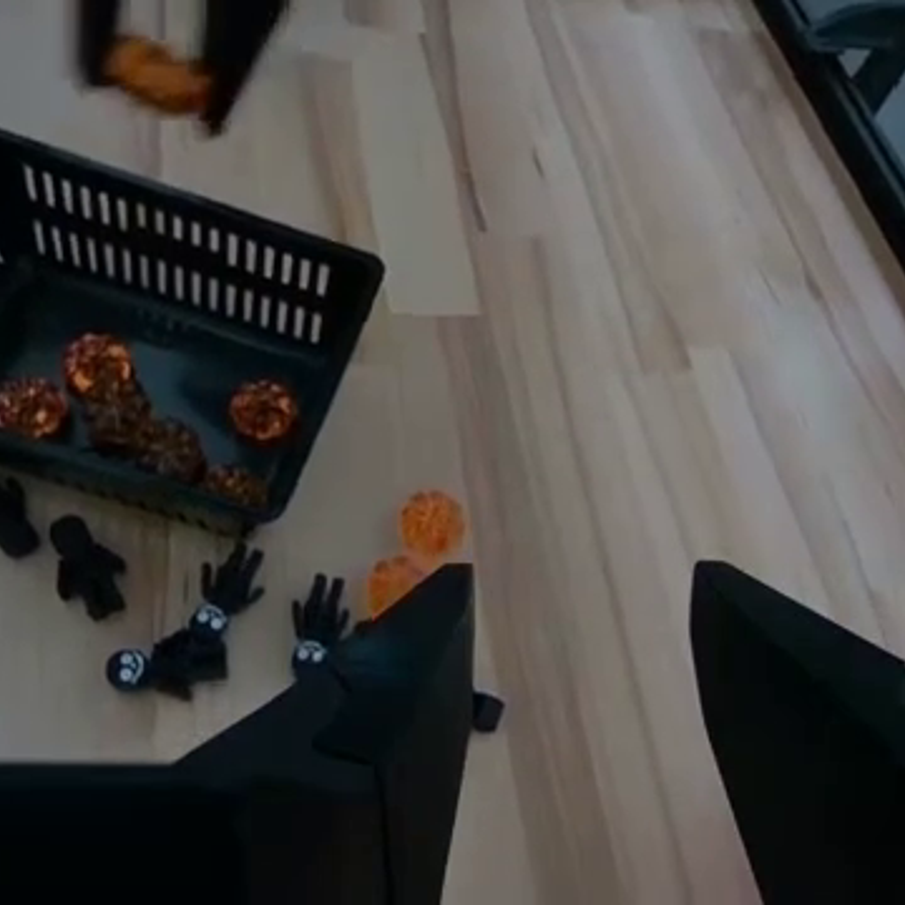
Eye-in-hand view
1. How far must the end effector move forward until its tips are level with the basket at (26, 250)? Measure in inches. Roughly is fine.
About 9 inches
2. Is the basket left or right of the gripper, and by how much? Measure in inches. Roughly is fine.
Left 8 inches
